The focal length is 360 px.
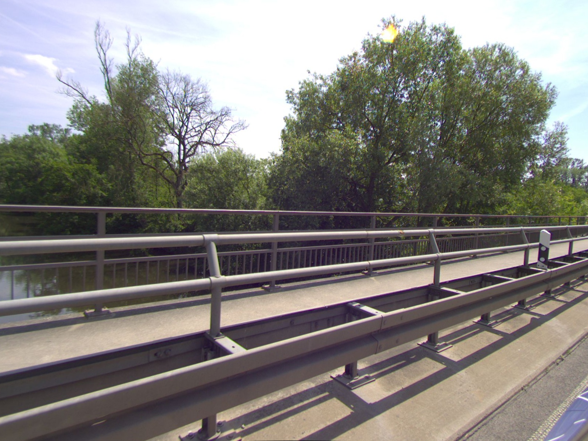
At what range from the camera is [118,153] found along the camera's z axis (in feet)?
146

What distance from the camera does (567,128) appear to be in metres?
19.6

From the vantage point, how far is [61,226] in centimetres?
5777

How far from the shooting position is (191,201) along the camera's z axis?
26.0m

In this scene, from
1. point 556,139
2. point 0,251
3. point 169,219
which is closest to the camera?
point 0,251

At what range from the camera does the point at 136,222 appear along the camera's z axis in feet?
203

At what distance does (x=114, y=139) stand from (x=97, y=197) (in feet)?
49.7

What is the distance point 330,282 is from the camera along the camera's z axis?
26.3m

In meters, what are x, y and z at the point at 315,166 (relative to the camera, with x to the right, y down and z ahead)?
(1.17, -2.83, 19.72)

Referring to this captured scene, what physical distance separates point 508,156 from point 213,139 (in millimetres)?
37400

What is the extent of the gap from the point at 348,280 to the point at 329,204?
5.17 meters

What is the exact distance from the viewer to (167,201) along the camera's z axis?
151ft

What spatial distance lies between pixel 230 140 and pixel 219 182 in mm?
23471

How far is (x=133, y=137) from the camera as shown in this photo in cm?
4830

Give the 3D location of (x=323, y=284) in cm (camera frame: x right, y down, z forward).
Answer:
(250, 518, 3044)

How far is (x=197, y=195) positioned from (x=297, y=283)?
35.7ft

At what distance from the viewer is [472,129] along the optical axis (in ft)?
66.6

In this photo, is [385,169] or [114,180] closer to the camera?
[385,169]

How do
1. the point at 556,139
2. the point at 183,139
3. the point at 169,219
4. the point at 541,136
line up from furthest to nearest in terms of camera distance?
the point at 169,219 → the point at 183,139 → the point at 541,136 → the point at 556,139

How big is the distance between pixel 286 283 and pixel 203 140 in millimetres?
20962

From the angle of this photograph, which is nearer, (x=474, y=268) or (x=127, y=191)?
(x=474, y=268)

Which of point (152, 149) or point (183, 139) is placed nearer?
point (183, 139)

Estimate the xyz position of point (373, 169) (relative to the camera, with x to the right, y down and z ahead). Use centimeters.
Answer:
(454, -276, 2060)
